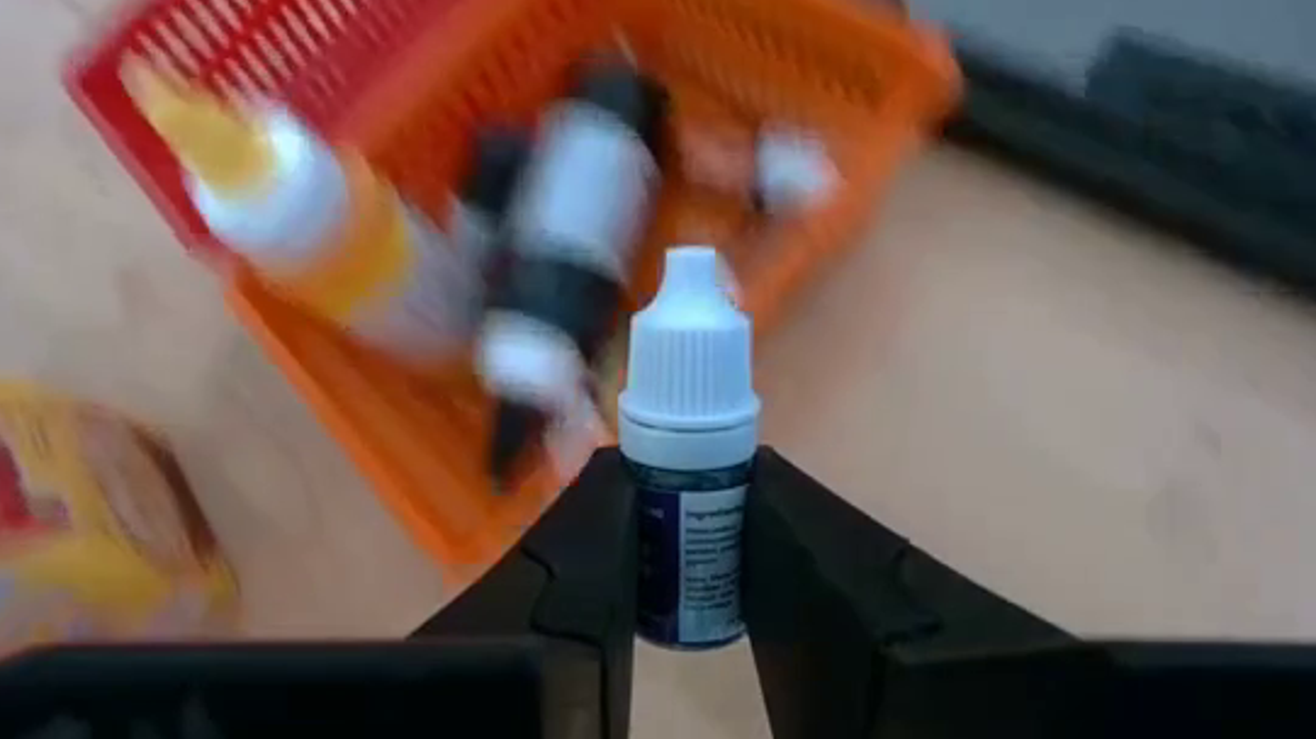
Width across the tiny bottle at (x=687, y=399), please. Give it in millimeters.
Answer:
roughly 16mm
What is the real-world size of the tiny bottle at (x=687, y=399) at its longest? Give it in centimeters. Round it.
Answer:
It's about 5cm long.
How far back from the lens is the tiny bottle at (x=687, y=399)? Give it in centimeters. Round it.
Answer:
9cm or so.
